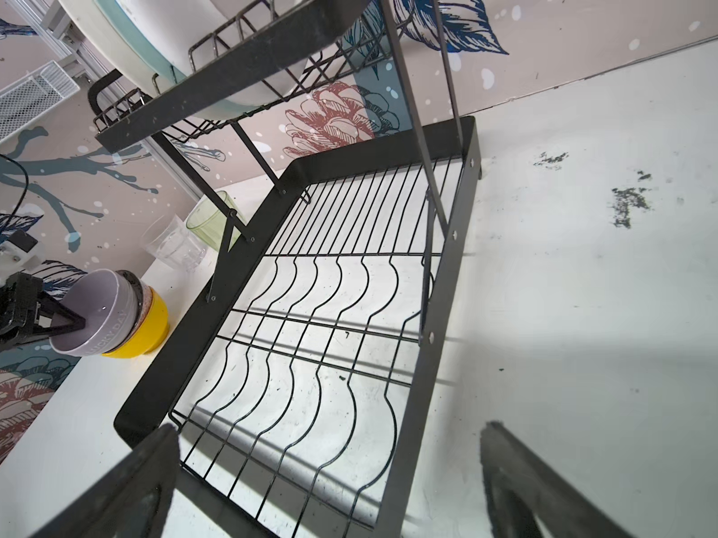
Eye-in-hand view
Depth estimate for pixel x=339, y=346, please.
30.3 cm
How far is pixel x=89, y=353 from pixel x=220, y=510?
28.9 cm
Q: distance between pixel x=42, y=138 and pixel x=543, y=110?
89.1 cm
I want to know how far pixel x=89, y=353 is from the camera.
37.1 cm
